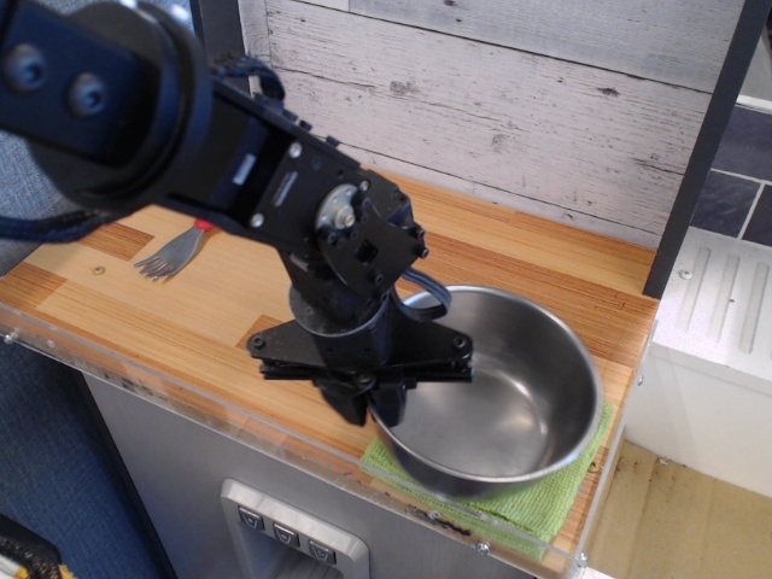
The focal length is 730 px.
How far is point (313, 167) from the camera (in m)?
0.208
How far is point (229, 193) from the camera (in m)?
0.197
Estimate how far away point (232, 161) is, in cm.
19.1
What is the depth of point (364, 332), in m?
0.295
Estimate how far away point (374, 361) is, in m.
0.316
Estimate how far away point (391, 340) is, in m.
0.326
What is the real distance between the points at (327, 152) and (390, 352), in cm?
13.1
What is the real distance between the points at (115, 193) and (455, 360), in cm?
18.8
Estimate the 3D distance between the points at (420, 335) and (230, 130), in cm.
16.2
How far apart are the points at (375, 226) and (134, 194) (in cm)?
9.7
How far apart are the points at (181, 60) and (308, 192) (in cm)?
6.2
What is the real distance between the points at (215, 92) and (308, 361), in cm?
16.9
